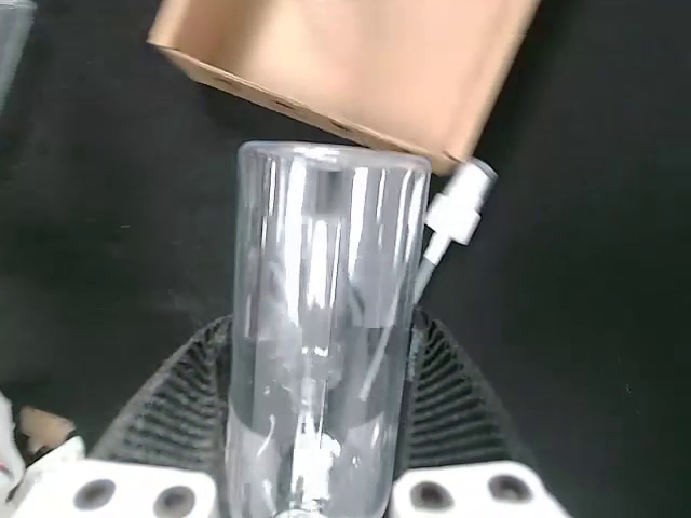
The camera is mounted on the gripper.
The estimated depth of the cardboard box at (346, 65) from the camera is 27.1 cm.
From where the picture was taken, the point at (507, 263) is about 27.1 cm away.
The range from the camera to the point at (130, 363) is 29.5 cm.
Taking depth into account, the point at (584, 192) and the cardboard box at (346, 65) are 14.7 cm apart.
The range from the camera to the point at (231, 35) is 27.4 cm.
